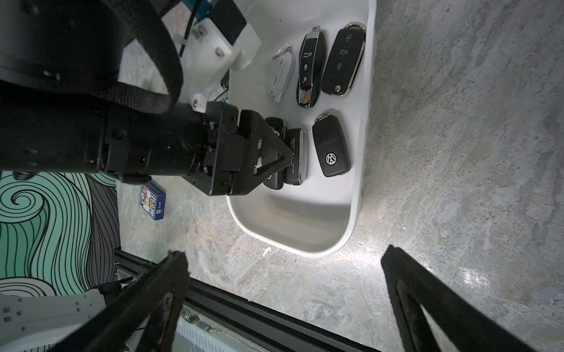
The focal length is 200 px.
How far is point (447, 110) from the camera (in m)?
0.187
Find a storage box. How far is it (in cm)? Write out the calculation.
Position in the image: (151, 196)
Edge pixels: (150, 215), (153, 183)
Size in the image = √((153 - 150)² + (215 - 183)²) = 32 px
Physical size ≈ 7.5 cm
Depth = focal length · physical size / size in the image = 200 · 7.5 / 32 = 46.9 cm
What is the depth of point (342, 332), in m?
0.237
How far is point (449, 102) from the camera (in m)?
0.186
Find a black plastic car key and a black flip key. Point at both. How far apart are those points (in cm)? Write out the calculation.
Black plastic car key: at (314, 44), depth ≈ 23.8 cm
Black flip key: at (330, 142), depth ≈ 23.5 cm
Difference across the image ≈ 11.2 cm
Depth difference = 23.8 - 23.5 = 0.3 cm
Total distance = √(difference across the image² + depth difference²) = √(11.2² + 0.3²) = 11.2 cm
